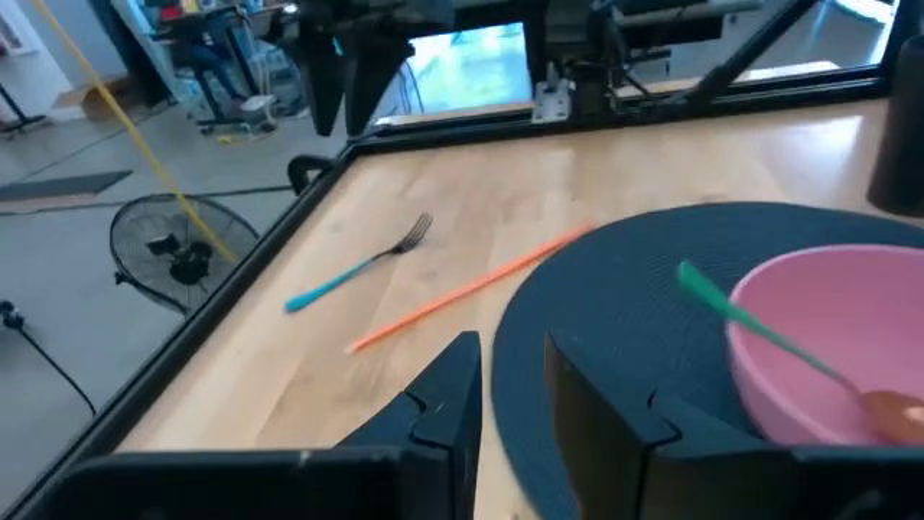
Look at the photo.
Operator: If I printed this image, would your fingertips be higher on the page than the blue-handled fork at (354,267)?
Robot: No.
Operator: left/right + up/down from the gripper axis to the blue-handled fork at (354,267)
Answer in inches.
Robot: Left by 5.0in / down by 4.5in.
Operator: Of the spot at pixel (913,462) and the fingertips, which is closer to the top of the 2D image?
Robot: The fingertips.
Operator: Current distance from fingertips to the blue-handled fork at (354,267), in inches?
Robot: About 15.7in.
